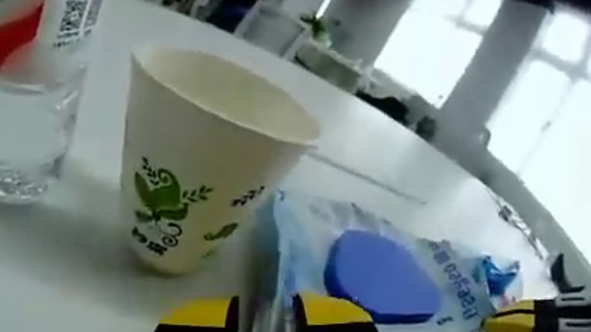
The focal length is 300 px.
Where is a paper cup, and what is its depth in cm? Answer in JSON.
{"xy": [214, 134], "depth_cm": 8.0}
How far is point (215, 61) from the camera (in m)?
0.125
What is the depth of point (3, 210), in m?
0.098
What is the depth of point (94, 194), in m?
0.136
